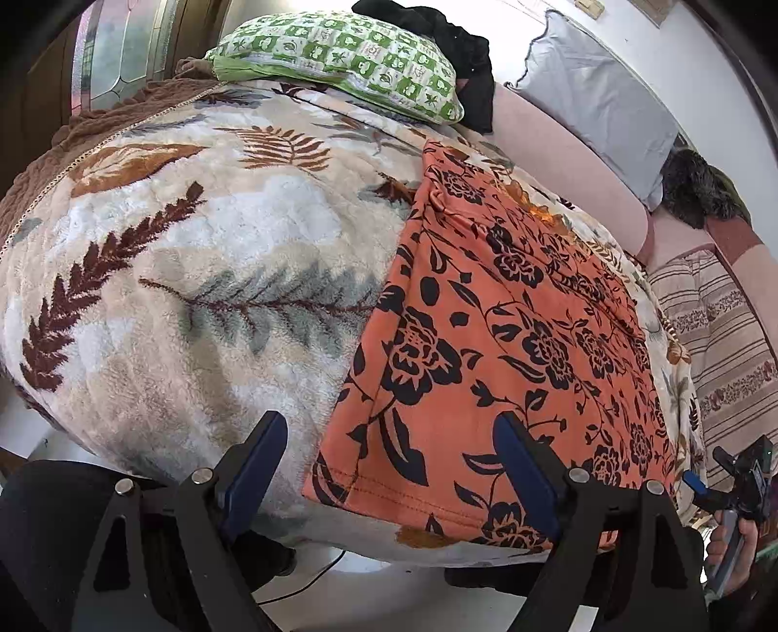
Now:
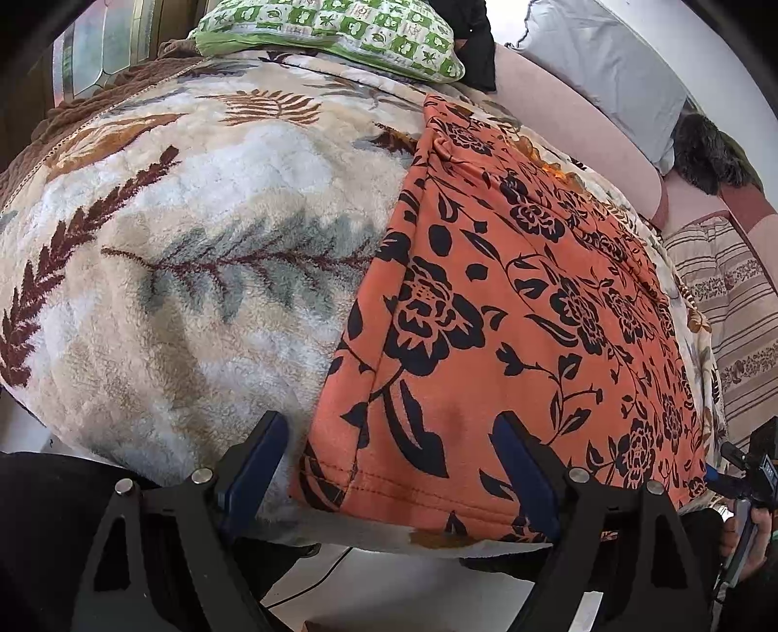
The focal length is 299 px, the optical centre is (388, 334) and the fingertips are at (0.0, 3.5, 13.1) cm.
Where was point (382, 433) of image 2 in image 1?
[378, 448]
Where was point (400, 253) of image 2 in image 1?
[396, 304]
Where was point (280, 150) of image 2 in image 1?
[296, 202]
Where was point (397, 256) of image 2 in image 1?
[393, 307]
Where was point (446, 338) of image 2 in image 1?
[430, 376]
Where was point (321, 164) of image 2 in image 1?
[331, 217]
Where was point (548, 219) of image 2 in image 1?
[528, 266]
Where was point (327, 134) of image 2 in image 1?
[336, 185]
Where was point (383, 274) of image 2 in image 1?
[381, 322]
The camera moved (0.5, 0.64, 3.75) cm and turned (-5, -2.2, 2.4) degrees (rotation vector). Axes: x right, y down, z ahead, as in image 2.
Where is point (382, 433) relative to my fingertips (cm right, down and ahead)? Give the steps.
Match in image 1: (378, 448)
Lens distortion: too large to triangulate
Estimated depth ~ 12.3 cm
Right of the camera = (x - centre x) * depth / focal length = (382 - 388) * 12.3 / 299 = -0.2 cm
Down from the camera = (y - centre y) * depth / focal length = (433 - 334) * 12.3 / 299 = 4.1 cm
Offset = (right, down, depth) - fingertips = (-0.2, 4.1, 12.3) - (0.0, 3.5, 13.1) = (-0.2, 0.6, -0.8) cm
Is that point where the fingertips would close? yes
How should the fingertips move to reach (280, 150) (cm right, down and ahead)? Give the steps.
Match in image 1: (296, 202)
Lens distortion: too large to triangulate
Estimated depth ~ 16.8 cm
Right of the camera ~ -7.4 cm
Down from the camera ~ -12.7 cm
Offset = (right, down, depth) - fingertips = (-7.4, -12.7, 16.8) - (0.0, 3.5, 13.1) = (-7.4, -16.2, 3.7) cm
Is that point where the fingertips would close? no
